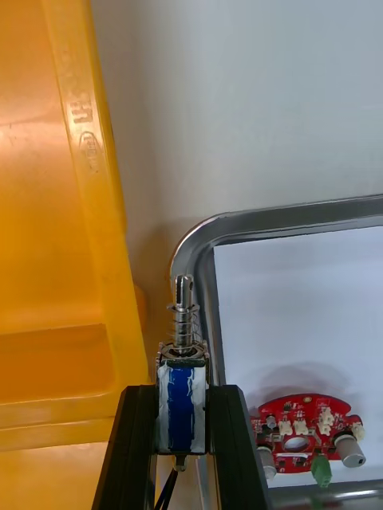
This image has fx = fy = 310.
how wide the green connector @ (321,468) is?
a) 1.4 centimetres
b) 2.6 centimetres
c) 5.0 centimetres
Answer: a
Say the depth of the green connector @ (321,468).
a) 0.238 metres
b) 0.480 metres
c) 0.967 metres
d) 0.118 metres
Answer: a
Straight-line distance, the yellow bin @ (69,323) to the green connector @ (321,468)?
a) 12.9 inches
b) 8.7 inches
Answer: b
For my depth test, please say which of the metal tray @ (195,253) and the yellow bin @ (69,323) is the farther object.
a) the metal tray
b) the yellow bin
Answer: b
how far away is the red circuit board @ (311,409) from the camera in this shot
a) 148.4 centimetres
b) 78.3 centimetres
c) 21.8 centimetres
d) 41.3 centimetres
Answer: c
